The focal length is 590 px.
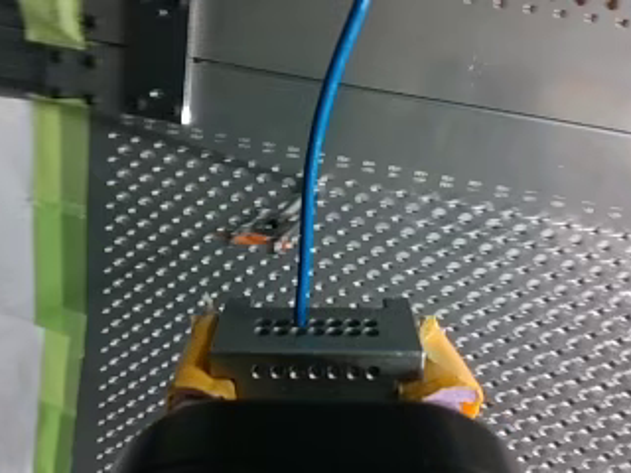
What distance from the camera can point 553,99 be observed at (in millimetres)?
420

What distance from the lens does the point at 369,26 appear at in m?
0.431

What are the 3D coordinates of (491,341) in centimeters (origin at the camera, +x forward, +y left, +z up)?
(47.5, -14.1, -8.4)

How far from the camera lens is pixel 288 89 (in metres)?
0.454

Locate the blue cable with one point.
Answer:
[312, 186]

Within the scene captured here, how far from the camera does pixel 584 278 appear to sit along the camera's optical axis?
44.8 centimetres

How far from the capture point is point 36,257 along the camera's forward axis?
53.8 centimetres

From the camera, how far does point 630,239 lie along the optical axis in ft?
1.423

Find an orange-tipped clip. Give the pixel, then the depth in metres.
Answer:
[259,235], 0.322 metres

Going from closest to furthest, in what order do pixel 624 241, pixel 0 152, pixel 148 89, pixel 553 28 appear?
1. pixel 553 28
2. pixel 624 241
3. pixel 148 89
4. pixel 0 152

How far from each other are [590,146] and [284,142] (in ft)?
0.726

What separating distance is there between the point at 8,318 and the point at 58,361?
0.063 meters

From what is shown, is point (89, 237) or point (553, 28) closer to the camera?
point (553, 28)

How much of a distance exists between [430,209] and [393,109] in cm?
8.1

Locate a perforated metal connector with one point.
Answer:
(316, 334)

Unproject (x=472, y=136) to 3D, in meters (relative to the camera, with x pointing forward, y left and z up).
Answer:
(0.437, -0.114, 0.072)

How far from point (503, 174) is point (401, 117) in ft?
0.282

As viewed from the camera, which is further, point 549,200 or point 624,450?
point 624,450

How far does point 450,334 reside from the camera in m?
0.479

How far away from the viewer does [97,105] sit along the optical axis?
487mm
